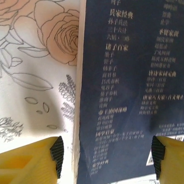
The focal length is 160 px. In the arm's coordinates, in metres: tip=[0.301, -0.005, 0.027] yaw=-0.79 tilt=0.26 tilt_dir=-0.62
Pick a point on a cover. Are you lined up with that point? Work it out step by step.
Cover: at (156, 68)
Going straight down, the gripper lands at: (107, 144)
Offset right in the image ≈ 0.027 m
Offset up in the image ≈ 0.043 m
Image right, in the arm's axes = (cos(yaw), sin(yaw)) = (cos(-0.79), sin(-0.79)) = (0.704, -0.710)
Image up, in the arm's axes = (-sin(yaw), cos(yaw)) = (0.710, 0.704)
Move = offset right × image right + offset up × image up = 0.027 × (0.704, -0.710) + 0.043 × (0.710, 0.704) = (0.050, 0.011) m
Goal = tip + move = (0.301, -0.005) + (0.050, 0.011) = (0.351, 0.006) m
Length of the move = √(0.050² + 0.011²) = 0.051 m
Lined up (within 0.02 m)? 0.051 ≥ 0.02, so no
